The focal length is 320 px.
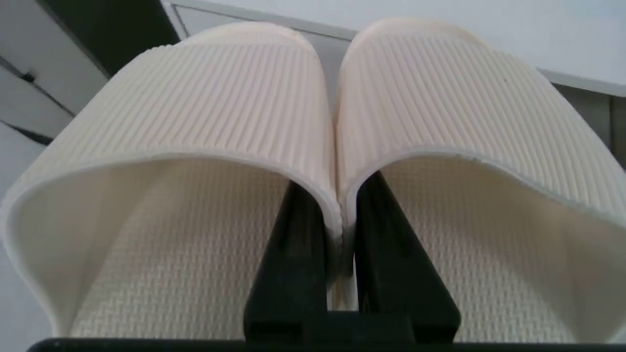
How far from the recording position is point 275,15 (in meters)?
0.35

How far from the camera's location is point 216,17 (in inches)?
14.19

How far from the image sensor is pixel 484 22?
0.33m
